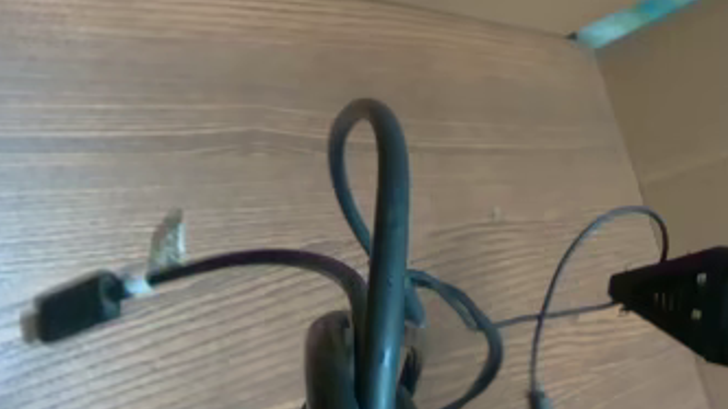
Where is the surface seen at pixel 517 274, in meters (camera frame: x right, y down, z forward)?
(0.167, 0.075, 0.780)

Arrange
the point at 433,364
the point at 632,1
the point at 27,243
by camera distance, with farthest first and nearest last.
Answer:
the point at 632,1 → the point at 433,364 → the point at 27,243

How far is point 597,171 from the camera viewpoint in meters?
0.963

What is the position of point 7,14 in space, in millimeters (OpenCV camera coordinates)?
(-249, -133, 490)

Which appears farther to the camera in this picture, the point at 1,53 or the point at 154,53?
the point at 154,53

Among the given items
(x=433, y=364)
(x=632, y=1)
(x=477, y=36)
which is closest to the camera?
(x=433, y=364)

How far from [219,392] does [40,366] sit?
0.409ft

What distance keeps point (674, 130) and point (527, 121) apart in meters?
0.254

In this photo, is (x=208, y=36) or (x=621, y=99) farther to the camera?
(x=621, y=99)

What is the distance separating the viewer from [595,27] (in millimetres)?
1004

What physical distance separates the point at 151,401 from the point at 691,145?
800 millimetres

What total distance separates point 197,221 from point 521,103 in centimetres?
49.3

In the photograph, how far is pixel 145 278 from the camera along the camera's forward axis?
500 mm

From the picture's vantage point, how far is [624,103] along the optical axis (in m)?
1.041

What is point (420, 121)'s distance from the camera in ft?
2.460

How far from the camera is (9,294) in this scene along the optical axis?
44.2 cm

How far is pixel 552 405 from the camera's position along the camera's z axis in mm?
754

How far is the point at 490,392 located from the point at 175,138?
1.265 ft

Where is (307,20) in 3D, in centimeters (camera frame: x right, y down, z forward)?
(-5.5, -17.8, 68.1)

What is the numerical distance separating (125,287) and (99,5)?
220 mm

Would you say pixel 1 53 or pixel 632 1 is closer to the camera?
pixel 1 53

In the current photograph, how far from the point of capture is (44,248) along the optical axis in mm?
464

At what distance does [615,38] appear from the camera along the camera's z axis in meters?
1.044
